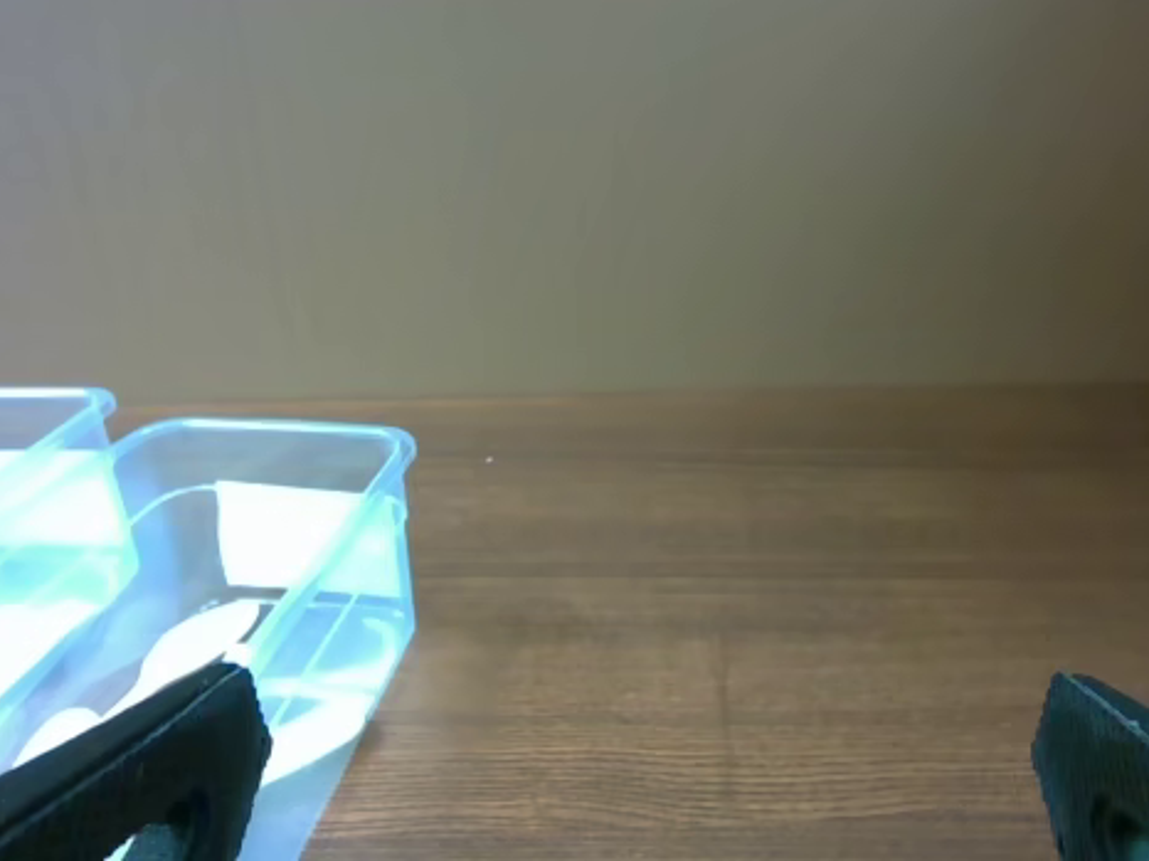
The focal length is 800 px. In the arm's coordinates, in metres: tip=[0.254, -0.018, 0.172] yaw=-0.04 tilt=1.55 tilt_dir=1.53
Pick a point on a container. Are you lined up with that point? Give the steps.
Container: at (1, 556)
Going straight down, the gripper lands: below the picture
Gap right in the picture ≈ -0.273 m
Gap up in the picture ≈ 0.201 m
Picture right, in the arm's axes = (cos(yaw), sin(yaw)) = (cos(-0.04), sin(-0.04)) = (0.999, -0.040)
Picture up, in the arm's axes = (-sin(yaw), cos(yaw)) = (0.040, 0.999)
Move = gap right × picture right + gap up × picture up = -0.273 × (0.999, -0.040) + 0.201 × (0.040, 0.999) = (-0.265, 0.212) m
Goal = tip + move = (0.254, -0.018) + (-0.265, 0.212) = (-0.011, 0.194) m
Length of the move = √((-0.265)² + 0.212²) = 0.339 m
Lined up (within 0.02 m)? 0.339 ≥ 0.02, so no
